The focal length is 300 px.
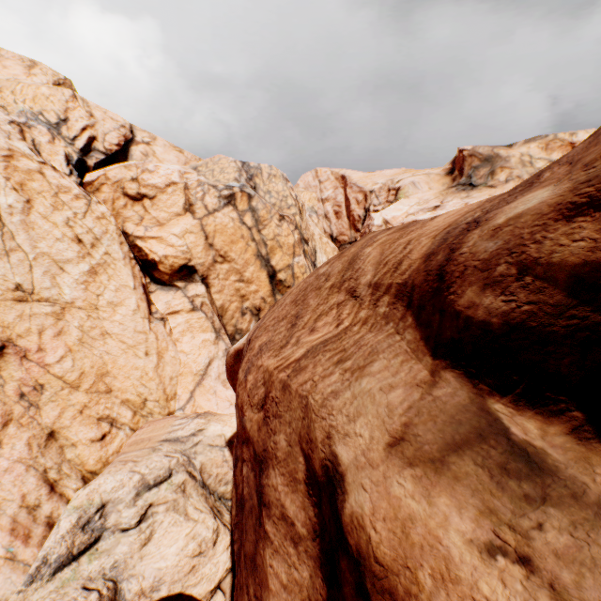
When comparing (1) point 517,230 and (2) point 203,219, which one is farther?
(2) point 203,219

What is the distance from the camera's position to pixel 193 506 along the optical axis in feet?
40.8

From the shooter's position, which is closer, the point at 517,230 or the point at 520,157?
the point at 517,230

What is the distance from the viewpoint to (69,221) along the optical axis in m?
18.0

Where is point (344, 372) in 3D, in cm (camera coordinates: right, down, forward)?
(52, 85, 356)

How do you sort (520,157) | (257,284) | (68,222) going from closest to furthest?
1. (68,222)
2. (257,284)
3. (520,157)

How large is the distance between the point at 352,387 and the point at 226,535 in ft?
43.6

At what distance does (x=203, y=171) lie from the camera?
2780 cm

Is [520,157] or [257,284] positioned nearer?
[257,284]

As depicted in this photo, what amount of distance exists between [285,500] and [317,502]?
21.9 inches

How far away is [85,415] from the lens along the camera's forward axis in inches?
574

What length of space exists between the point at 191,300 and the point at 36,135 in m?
14.4

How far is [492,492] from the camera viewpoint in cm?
199

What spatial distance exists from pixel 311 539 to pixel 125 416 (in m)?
16.4

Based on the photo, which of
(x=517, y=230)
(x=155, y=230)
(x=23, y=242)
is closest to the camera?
(x=517, y=230)

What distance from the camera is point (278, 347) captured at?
5156 millimetres

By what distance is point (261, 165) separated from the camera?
30.9 metres

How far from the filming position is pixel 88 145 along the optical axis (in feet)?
72.6

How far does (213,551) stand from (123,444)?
7066 millimetres

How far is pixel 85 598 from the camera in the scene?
934cm

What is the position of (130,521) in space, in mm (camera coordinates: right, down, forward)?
(-6337, 8222, 11172)

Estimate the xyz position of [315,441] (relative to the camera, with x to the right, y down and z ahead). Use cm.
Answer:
(17, 155, 329)

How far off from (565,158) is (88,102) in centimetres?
3186
